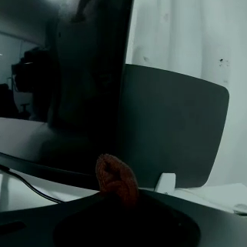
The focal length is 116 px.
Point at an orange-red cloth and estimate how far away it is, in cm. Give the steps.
Position in the image: (116, 176)
Opposite edges: (95, 168), (138, 192)
Span in pixels = √((138 - 95)² + (192 - 168)²) = 49 px
True span ≈ 4.3 cm
Distance = focal length × true span / span in pixels = 116 × 4.3 / 49 = 10.2 cm
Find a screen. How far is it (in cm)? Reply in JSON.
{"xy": [173, 126], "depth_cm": 20.2}
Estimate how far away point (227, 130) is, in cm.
25.6
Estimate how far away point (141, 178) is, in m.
0.224
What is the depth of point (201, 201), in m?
0.225
